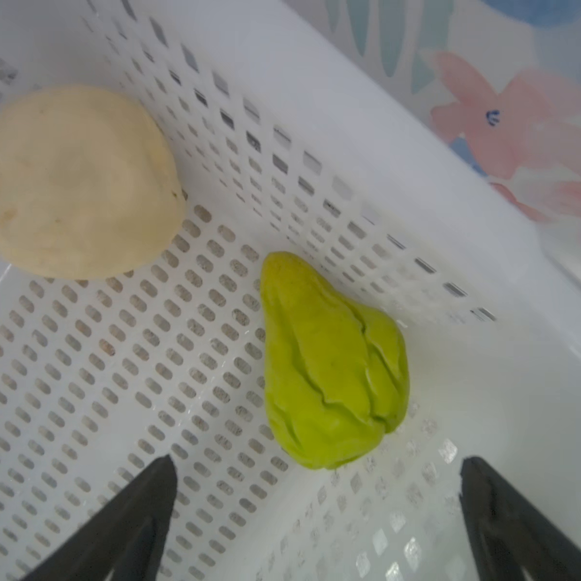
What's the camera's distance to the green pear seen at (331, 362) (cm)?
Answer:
12.5 cm
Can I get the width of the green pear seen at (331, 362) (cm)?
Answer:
6.0 cm
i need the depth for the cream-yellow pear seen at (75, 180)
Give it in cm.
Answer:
11.8 cm
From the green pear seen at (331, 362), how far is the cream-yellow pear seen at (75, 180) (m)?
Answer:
0.113 m
